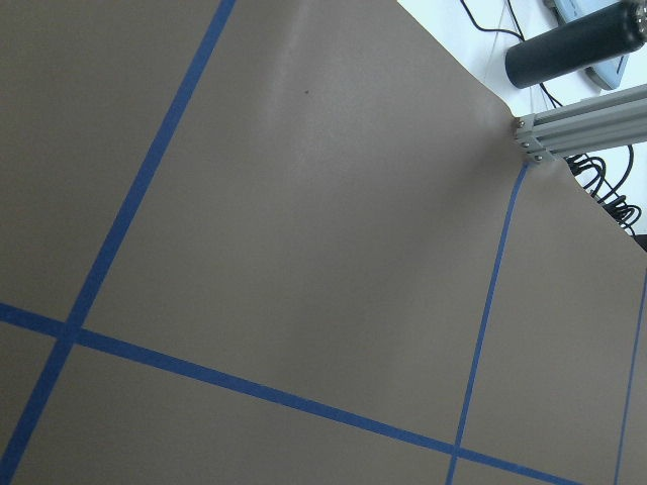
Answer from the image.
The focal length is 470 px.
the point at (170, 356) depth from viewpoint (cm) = 33.3
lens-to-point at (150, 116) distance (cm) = 33.1
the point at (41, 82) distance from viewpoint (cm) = 29.3
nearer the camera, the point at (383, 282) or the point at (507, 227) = point at (383, 282)
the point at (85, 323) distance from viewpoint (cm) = 30.3
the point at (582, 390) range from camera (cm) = 66.0
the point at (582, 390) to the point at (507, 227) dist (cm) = 28.2
